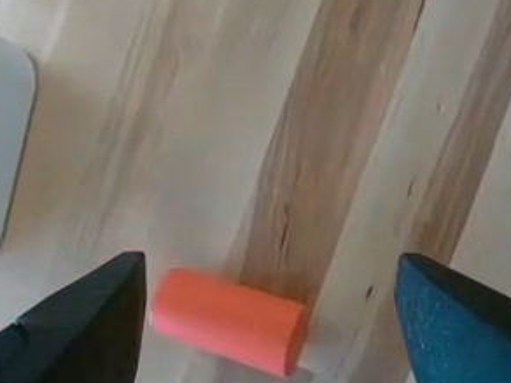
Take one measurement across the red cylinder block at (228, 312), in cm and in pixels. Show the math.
True span ≈ 3.0 cm
Endpoints: (215, 354), (238, 284)
Span in pixels = sqrt((238 - 215)^2 + (354 - 284)^2) = 74 px
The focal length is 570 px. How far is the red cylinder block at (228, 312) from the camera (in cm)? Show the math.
Depth = focal length * true span / span in pixels = 570 * 3.0 / 74 = 23.1 cm
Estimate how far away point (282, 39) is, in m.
0.258
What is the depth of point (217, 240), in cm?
25.8
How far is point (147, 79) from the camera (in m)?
0.281
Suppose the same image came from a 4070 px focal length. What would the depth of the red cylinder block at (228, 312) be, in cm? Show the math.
Depth = focal length * true span / span in pixels = 4070 * 3.0 / 74 = 165.0 cm
